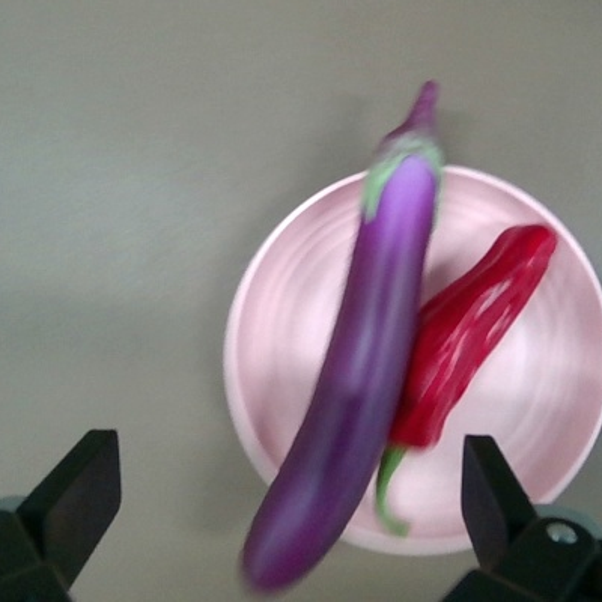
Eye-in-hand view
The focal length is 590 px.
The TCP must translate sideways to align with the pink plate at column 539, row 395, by 12.4 centimetres right.
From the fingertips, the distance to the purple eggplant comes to 11.1 centimetres.
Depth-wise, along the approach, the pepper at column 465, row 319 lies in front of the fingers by 12.5 centimetres.
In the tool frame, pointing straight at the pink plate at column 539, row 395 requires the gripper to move down.
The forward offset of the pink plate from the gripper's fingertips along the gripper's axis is 14.8 centimetres.
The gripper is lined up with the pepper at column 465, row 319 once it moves 7.8 centimetres right and 1.6 centimetres up.
